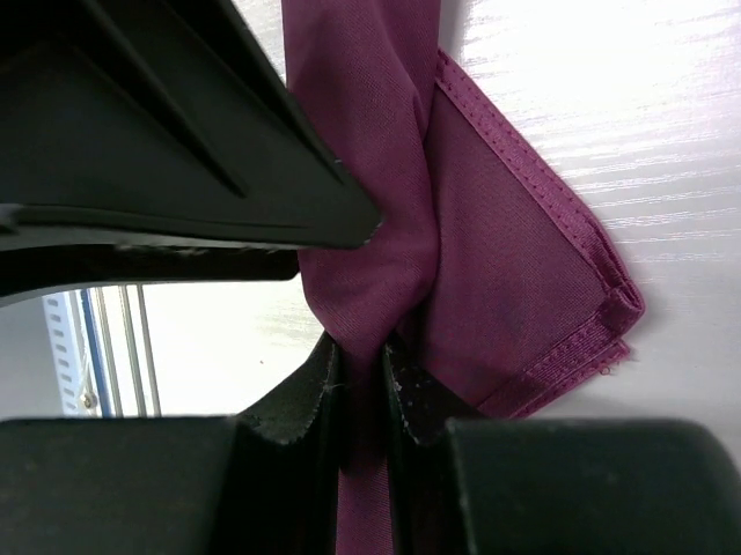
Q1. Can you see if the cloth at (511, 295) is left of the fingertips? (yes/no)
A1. No.

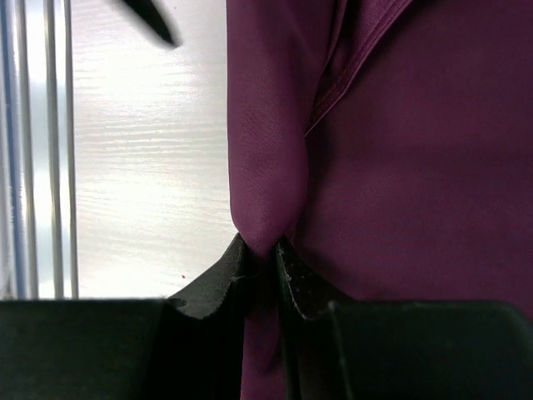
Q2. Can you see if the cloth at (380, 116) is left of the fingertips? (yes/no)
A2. No.

